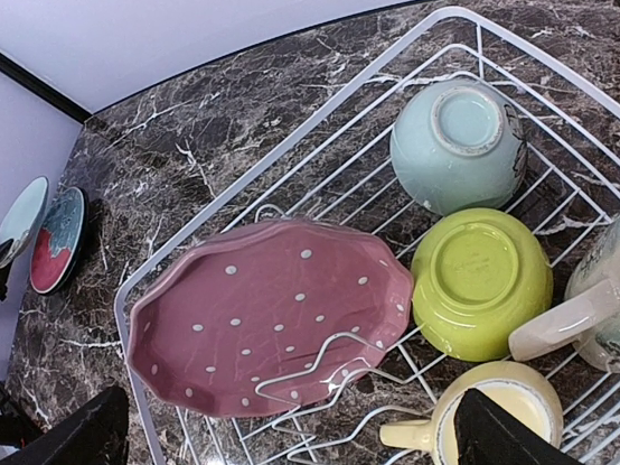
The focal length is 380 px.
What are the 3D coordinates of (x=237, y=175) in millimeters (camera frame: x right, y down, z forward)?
(-91, -72, 473)

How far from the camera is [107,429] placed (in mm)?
79

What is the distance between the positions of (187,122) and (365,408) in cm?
49.5

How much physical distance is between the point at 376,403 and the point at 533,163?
0.817 ft

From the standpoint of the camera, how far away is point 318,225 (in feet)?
0.69

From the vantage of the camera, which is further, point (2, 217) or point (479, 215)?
point (2, 217)

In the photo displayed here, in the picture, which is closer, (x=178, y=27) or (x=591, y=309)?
(x=591, y=309)

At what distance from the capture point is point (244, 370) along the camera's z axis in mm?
266

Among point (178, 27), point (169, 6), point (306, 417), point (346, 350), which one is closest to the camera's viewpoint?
point (346, 350)

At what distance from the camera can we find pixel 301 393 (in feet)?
0.97

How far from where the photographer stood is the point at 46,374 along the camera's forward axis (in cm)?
54.9

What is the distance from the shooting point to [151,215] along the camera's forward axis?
0.54 meters

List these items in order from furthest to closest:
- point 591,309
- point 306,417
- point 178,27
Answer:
point 178,27
point 306,417
point 591,309

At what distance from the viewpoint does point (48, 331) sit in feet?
1.94

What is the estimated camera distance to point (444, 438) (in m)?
0.15

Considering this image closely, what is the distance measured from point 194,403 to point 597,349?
0.904 ft

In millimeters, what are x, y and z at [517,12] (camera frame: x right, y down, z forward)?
(249, -256, 357)

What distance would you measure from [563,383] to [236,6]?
629mm

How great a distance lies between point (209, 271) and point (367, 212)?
0.651 feet

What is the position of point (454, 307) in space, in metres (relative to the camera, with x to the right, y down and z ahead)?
(0.090, 0.047, 0.224)

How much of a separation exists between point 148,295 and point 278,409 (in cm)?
16.3

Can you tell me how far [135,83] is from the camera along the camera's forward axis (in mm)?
738

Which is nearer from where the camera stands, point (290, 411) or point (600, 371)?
point (600, 371)
